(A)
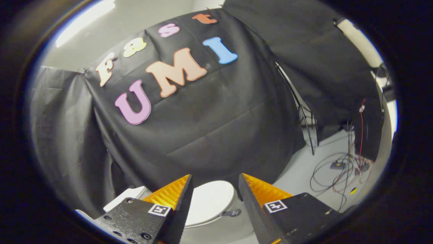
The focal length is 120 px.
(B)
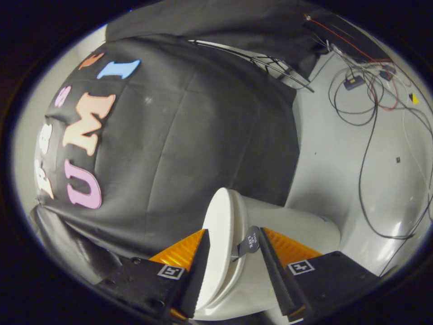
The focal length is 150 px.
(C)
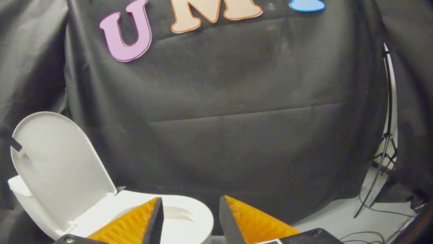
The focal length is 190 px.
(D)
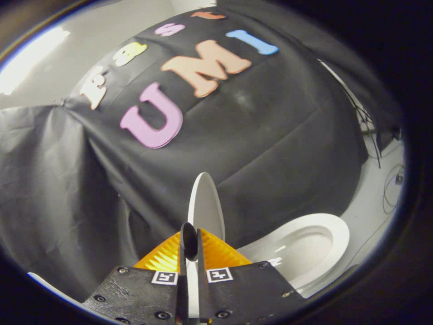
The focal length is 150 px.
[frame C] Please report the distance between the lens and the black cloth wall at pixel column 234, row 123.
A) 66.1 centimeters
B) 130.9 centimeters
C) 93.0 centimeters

A

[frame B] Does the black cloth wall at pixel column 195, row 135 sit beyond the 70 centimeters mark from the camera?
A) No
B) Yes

A

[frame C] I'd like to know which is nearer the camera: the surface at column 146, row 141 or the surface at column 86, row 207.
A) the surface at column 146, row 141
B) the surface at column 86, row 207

B

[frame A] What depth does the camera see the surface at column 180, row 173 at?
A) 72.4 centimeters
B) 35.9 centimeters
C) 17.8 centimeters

A

